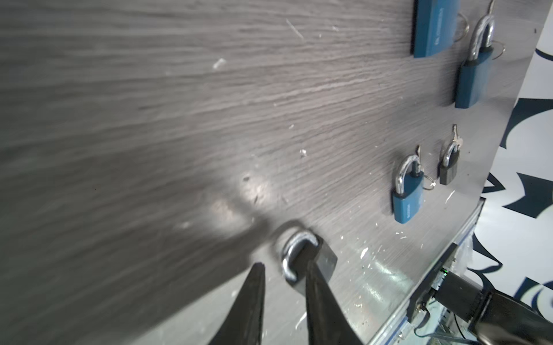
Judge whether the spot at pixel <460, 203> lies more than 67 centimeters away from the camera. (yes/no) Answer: No
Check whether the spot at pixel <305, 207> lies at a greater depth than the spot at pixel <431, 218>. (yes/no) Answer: No
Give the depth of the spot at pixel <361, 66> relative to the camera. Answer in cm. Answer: 10.6 centimeters
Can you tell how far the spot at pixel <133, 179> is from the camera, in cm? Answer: 6.1 centimeters
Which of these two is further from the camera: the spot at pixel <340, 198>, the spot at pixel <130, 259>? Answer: The spot at pixel <340, 198>
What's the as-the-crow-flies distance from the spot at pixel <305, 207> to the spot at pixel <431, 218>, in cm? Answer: 27.3 centimeters
